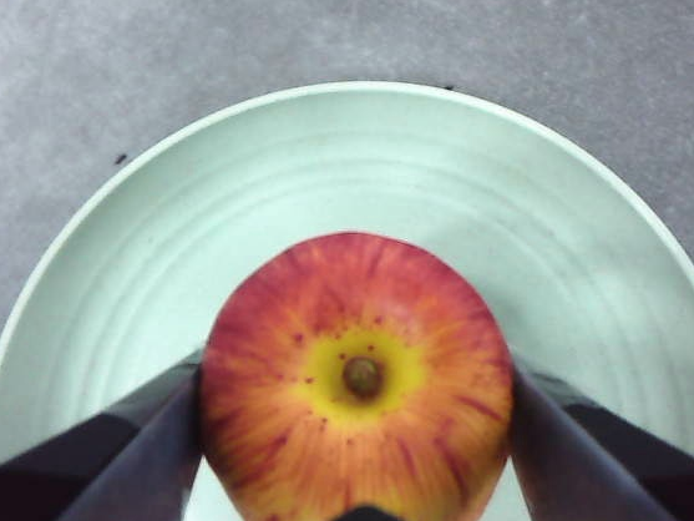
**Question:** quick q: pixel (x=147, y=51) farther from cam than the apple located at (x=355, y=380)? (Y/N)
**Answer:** Y

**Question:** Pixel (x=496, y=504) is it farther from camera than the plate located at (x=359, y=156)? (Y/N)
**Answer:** N

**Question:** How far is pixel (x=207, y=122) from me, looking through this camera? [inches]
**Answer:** 7.5 inches

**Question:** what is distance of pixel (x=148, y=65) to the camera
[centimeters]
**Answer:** 21.9 centimeters

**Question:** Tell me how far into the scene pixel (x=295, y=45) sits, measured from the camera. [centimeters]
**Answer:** 21.5 centimeters

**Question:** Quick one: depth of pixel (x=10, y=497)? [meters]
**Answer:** 0.065 meters

